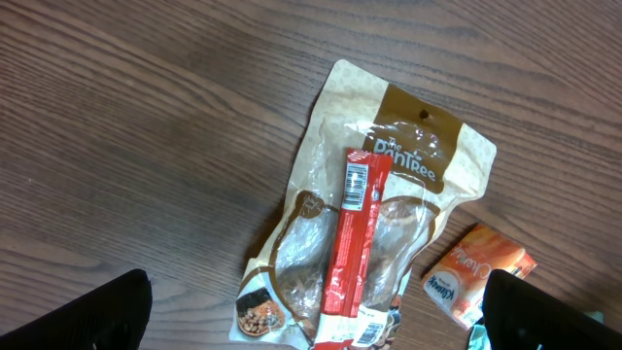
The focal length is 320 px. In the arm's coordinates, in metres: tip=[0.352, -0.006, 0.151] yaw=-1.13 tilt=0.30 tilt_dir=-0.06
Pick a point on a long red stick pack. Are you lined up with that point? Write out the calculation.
Long red stick pack: at (352, 253)
Going straight down, the gripper lands at: (281, 179)
Gap right in the picture ≈ 0.049 m
Gap up in the picture ≈ -0.049 m
Picture right, in the arm's axes = (cos(yaw), sin(yaw)) = (cos(-1.13), sin(-1.13)) = (0.427, -0.904)
Picture up, in the arm's axes = (-sin(yaw), cos(yaw)) = (0.904, 0.427)
Move = gap right * picture right + gap up * picture up = 0.049 * (0.427, -0.904) + (-0.049) * (0.904, 0.427) = (-0.023, -0.065) m
Goal = tip + move = (0.352, -0.006) + (-0.023, -0.065) = (0.329, -0.071) m
Distance to move = sqrt((-0.023)^2 + (-0.065)^2) = 0.069 m
Lined up (within 0.02 m)? 0.069 >= 0.02, so no
